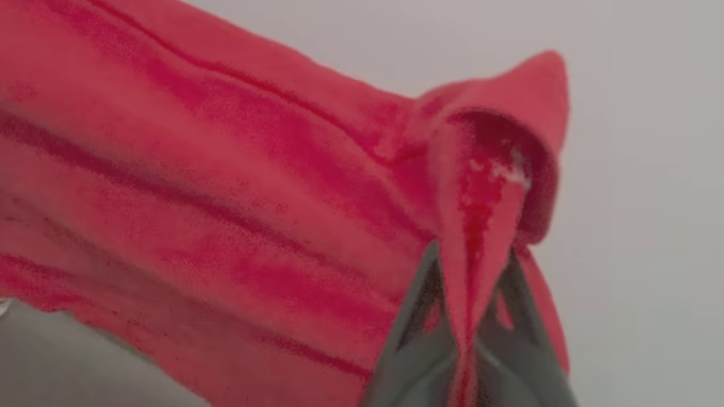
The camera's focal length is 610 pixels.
Q1. i need the depth for the surface at (703, 287)
A) 33.4 cm
B) 59.1 cm
A1. A)

Q2. The surface at (446, 14) is how far from the camera?
A) 15.3 cm
B) 43.0 cm
C) 30.5 cm
D) 21.6 cm
A2. C)

Q3. How far off is the surface at (631, 30) from whoever took this picture?
A) 27.9 cm
B) 14.0 cm
C) 19.8 cm
A3. A)

Q4. Does the surface at (660, 226) lie beyond 13 cm of the camera?
A) Yes
B) No
A4. A)

